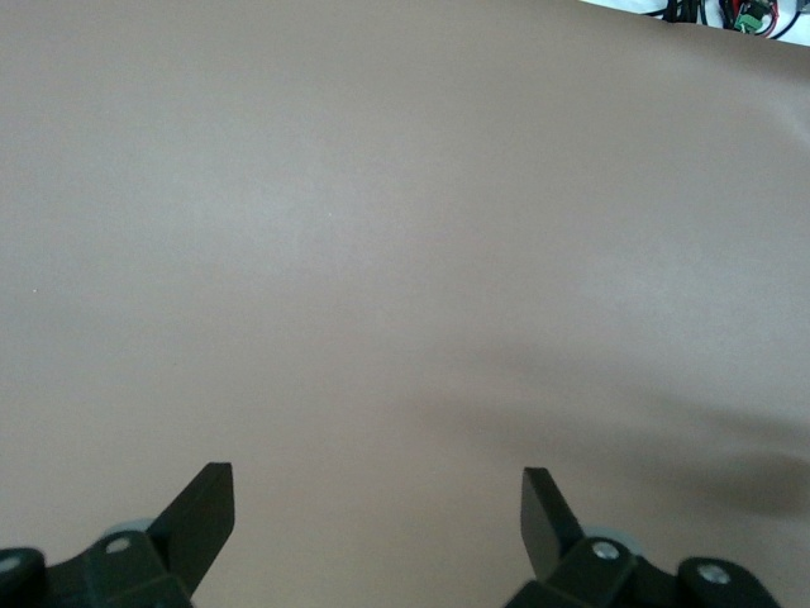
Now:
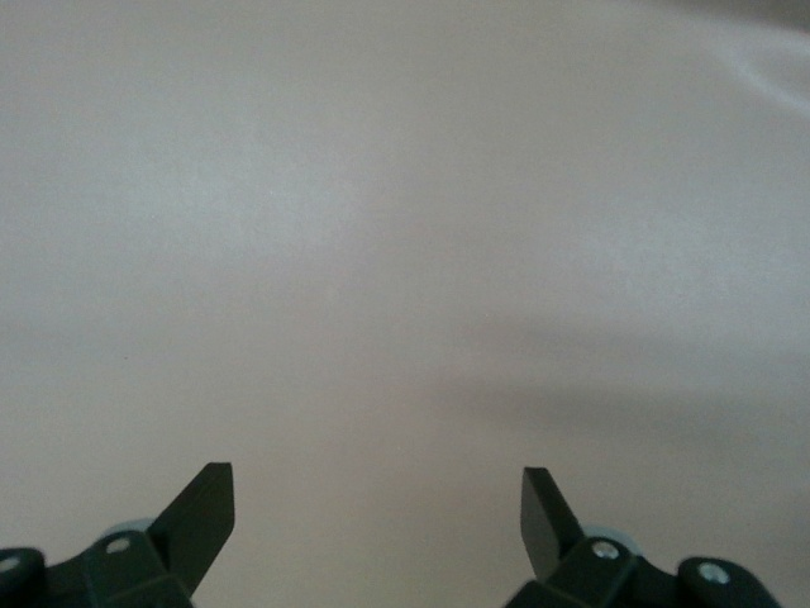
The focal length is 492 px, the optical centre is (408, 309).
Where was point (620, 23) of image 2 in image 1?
[680, 75]
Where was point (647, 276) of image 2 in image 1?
[691, 321]
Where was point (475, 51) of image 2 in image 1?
[537, 93]
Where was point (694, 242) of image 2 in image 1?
[740, 291]
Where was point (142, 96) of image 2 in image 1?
[215, 115]
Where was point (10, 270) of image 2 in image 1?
[75, 271]
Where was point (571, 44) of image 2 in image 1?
[631, 93]
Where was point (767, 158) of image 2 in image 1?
out of view
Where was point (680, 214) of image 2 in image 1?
[727, 263]
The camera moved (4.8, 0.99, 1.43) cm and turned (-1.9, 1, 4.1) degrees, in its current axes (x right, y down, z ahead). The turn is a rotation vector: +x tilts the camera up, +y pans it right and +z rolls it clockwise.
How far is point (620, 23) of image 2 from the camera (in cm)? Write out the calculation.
Same point in image 1: (680, 75)
Lens distortion: small
With the camera's turn undone = (680, 75) rotated by (1.9, -1, -4.1) degrees = (655, 38)
Parallax in x = 655 - 620 = 35 px
Pixels from centre = 655 - 408 = 247 px
Depth = (focal length · move right - pixels from centre · move ahead) / parallax = (492 · 4.8 - 247 · 1.43) / 35 = (2361.6 - 353.21) / 35 = 2008.39 / 35 = 57.4 cm
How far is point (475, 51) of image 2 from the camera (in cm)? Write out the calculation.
Same point in image 1: (537, 93)
Lens distortion: small
With the camera's turn undone = (537, 93) rotated by (1.9, -1, -4.1) degrees = (513, 66)
Parallax in x = 513 - 475 = 38 px
Pixels from centre = 513 - 408 = 105 px
Depth = (focal length · move right - pixels from centre · move ahead) / parallax = (492 · 4.8 - 105 · 1.43) / 38 = (2361.6 - 150.15) / 38 = 2211.45 / 38 = 58.2 cm
